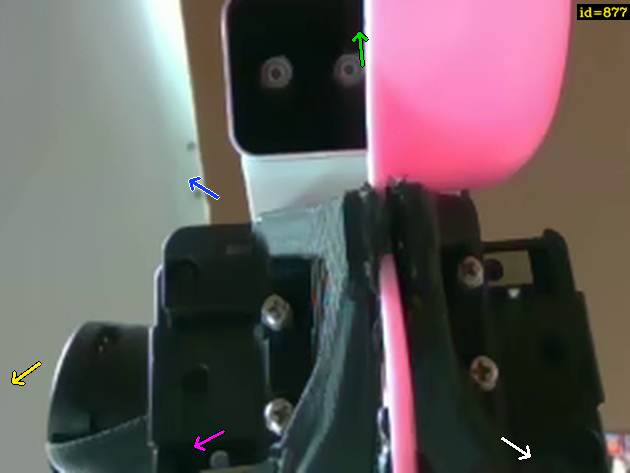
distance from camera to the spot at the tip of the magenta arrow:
18 centimetres
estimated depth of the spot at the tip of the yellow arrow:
246 centimetres
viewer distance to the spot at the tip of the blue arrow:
227 centimetres
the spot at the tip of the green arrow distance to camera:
19 centimetres
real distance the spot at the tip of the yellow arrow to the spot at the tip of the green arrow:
248 centimetres
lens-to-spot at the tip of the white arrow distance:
17 centimetres
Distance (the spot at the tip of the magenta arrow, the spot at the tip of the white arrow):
7 centimetres
